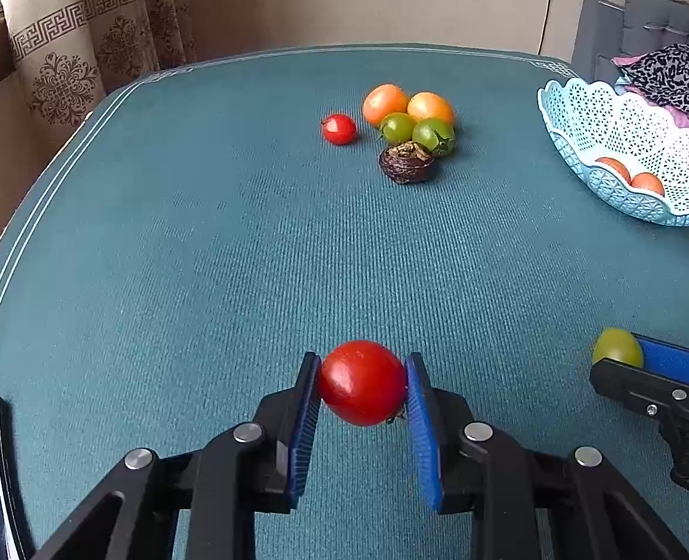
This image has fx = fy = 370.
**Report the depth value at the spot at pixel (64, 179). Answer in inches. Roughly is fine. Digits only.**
11

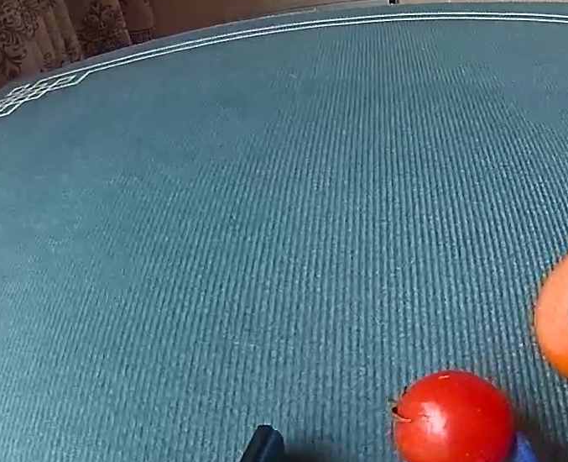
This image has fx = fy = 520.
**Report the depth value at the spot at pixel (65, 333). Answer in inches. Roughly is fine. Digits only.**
7

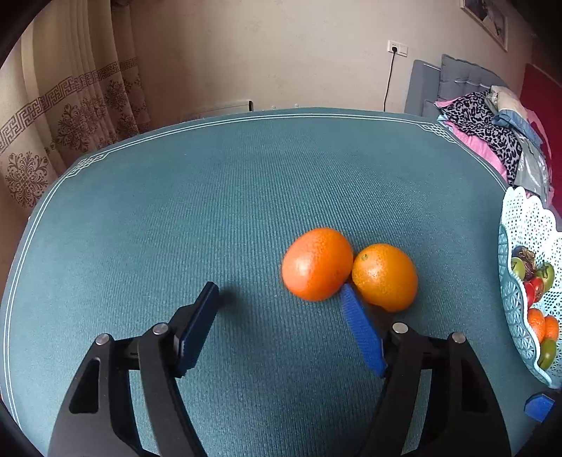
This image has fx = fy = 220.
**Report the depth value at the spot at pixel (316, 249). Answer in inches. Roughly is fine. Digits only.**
4

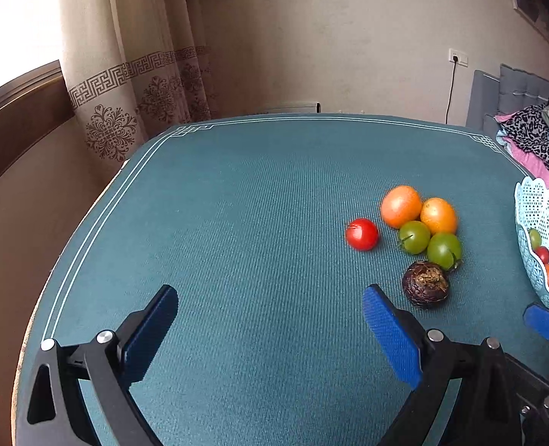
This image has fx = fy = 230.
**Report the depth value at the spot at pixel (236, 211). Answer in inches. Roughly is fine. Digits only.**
9

